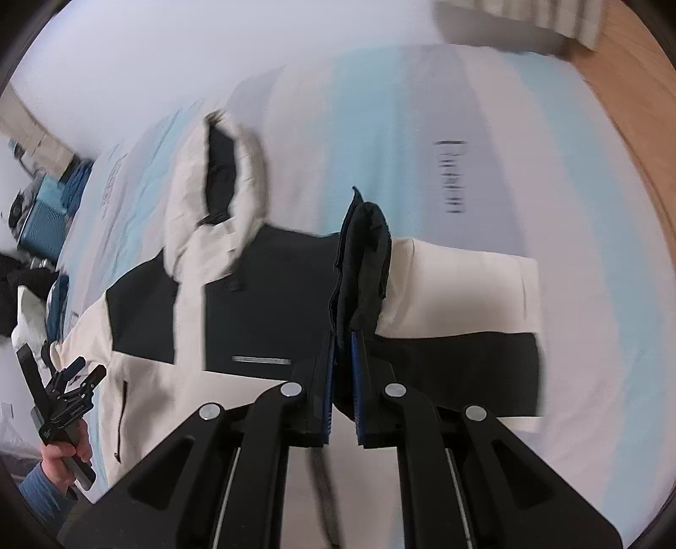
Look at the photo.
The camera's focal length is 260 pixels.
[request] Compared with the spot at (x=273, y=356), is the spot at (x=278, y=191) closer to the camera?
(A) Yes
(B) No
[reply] (B) No
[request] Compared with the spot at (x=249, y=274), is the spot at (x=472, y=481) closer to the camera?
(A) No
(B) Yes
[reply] (B) Yes
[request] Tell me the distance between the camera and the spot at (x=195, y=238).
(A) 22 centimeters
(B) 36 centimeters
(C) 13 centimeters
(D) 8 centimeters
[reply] (B) 36 centimeters
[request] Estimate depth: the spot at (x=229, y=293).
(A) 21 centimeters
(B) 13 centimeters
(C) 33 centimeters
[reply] (C) 33 centimeters
